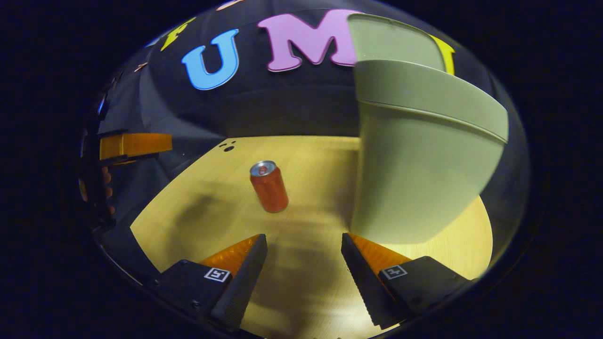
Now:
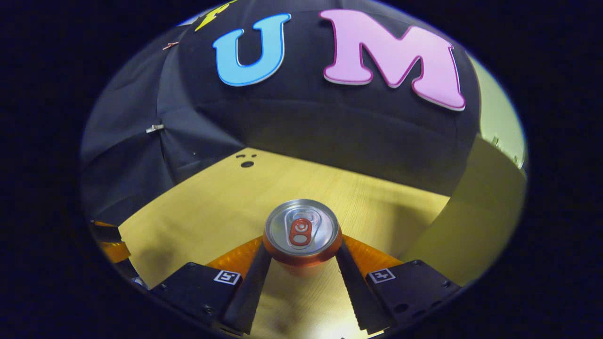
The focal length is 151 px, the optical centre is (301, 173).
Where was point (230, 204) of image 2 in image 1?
[221, 175]
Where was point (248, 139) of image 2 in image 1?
[227, 132]
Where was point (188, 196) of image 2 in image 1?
[187, 181]
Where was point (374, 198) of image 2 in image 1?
[331, 150]
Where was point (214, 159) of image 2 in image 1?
[201, 154]
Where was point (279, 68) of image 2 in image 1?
[237, 70]
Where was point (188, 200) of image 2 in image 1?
[188, 184]
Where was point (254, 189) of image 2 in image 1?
[237, 162]
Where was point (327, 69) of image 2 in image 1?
[269, 64]
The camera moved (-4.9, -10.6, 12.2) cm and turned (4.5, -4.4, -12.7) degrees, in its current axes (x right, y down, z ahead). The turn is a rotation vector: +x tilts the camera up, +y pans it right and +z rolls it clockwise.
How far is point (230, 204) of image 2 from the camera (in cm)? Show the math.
In image 1: (221, 175)
Lens distortion: too large to triangulate
Estimated depth ≈ 37.1 cm
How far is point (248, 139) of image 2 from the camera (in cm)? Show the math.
In image 1: (227, 132)
Lens distortion: too large to triangulate
Estimated depth ≈ 60.5 cm
